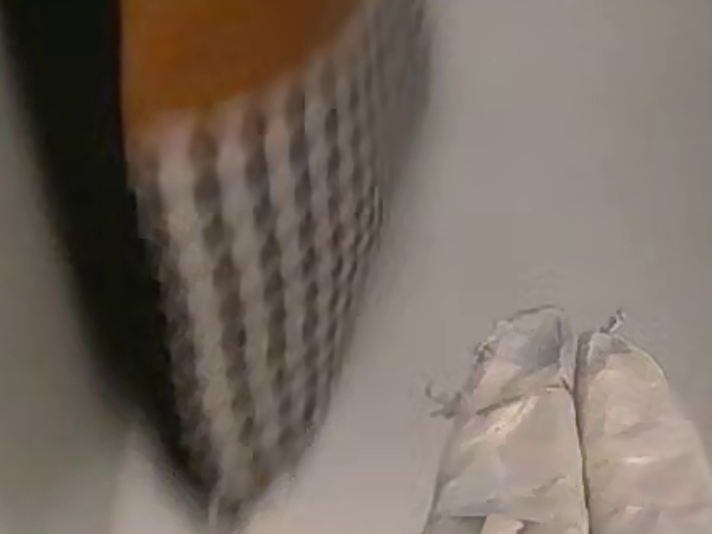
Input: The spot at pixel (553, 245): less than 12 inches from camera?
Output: no
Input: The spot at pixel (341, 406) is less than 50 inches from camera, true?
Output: yes
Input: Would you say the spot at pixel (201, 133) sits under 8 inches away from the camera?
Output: no
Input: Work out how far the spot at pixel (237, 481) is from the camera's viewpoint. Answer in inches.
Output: 21.9 inches
